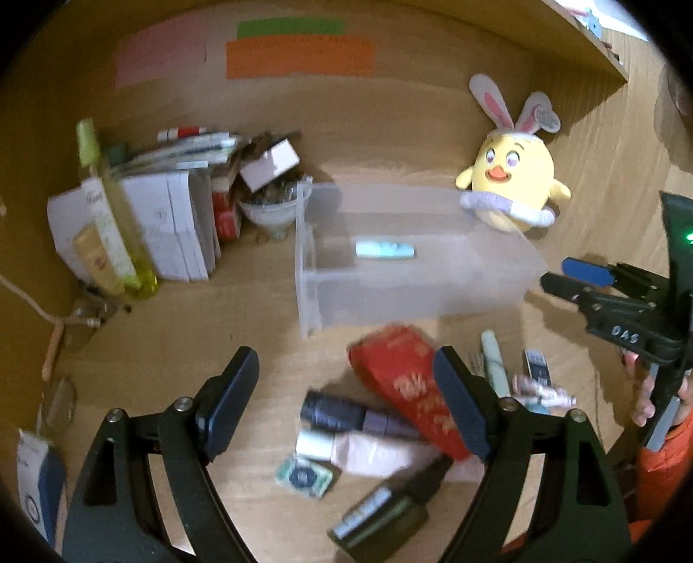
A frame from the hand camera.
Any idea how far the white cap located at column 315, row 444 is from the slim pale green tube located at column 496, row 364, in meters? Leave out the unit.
0.163

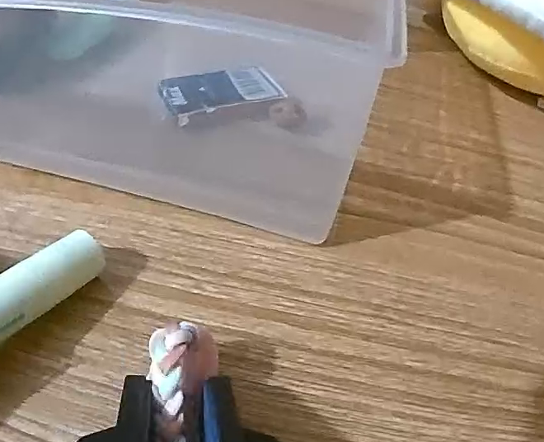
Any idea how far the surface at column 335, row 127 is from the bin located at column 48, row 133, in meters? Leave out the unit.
0.097

